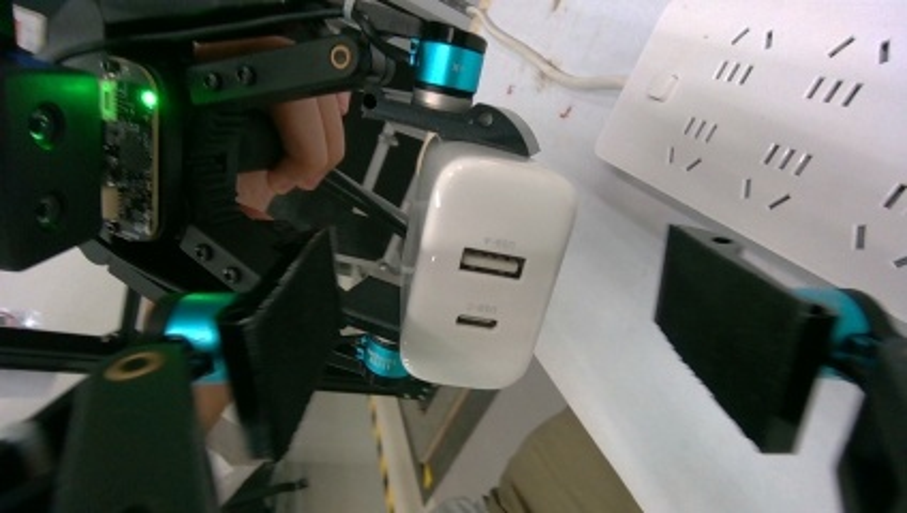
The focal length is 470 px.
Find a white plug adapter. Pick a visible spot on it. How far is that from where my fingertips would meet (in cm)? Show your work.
Where the fingertips would meet: pixel (489, 283), depth ≈ 11.2 cm
White plug adapter: pixel (493, 208), depth ≈ 8.4 cm
Ahead = object depth − fingertip depth = 8.4 − 11.2 = -2.8 cm
Right of the fingertips ≈ -0.2 cm
Down from the fingertips ≈ -1.5 cm
Straight-line distance = √(ahead² + right² + down²) = √((-2.8)² + (-0.2)² + (-1.5)²) = 3.2 cm
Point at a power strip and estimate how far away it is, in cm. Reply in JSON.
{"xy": [758, 125], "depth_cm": 17.7}
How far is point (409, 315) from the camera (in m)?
0.093
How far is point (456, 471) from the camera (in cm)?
169.9
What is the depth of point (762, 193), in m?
0.170
